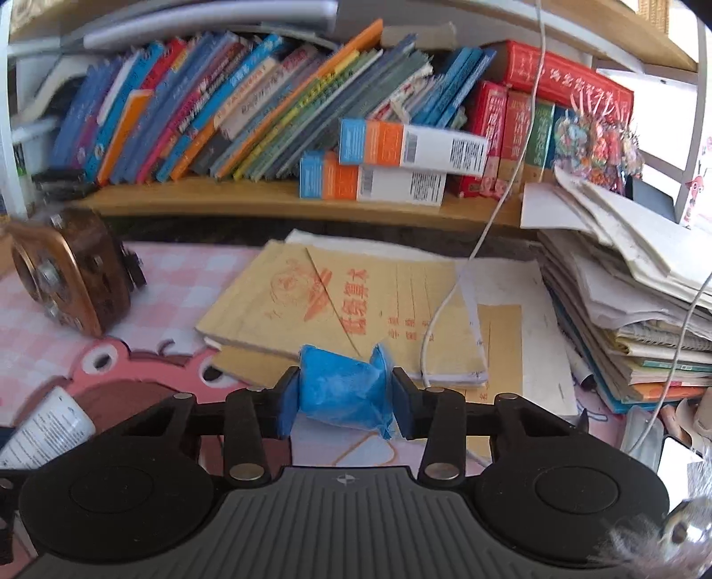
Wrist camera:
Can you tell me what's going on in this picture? A black gripper is at a crinkled blue item over a cluttered desk with papers and envelopes, beneath a wooden shelf full of colorful books.
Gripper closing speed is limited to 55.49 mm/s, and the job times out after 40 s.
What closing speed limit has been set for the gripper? 55.49 mm/s
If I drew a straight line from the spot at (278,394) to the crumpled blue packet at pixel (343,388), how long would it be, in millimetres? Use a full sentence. The real-world distance between the spot at (278,394) and the crumpled blue packet at pixel (343,388) is approximately 39 mm.
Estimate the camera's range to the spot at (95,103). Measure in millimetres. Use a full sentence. The spot at (95,103) appears at a camera distance of 300 mm.
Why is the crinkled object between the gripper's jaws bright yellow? It isn't yellow; the crinkled object between the jaws is blue.
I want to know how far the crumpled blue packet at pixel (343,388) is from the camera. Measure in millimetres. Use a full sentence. The crumpled blue packet at pixel (343,388) has a depth from the camera of 130 mm.
